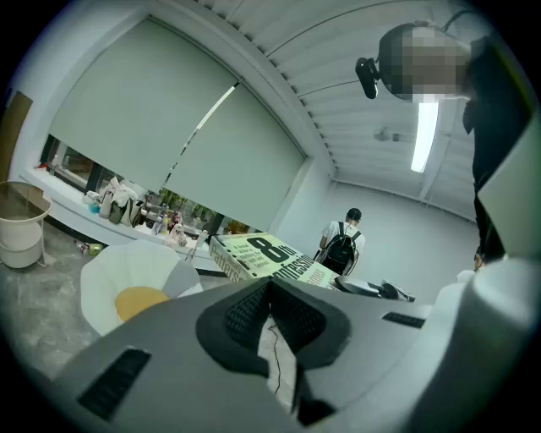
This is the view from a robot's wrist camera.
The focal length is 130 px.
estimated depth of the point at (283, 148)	1768 mm
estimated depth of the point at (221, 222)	1644 mm
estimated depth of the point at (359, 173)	2385 mm
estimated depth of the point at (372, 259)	2187 mm
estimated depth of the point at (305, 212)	2549 mm
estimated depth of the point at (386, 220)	2236 mm
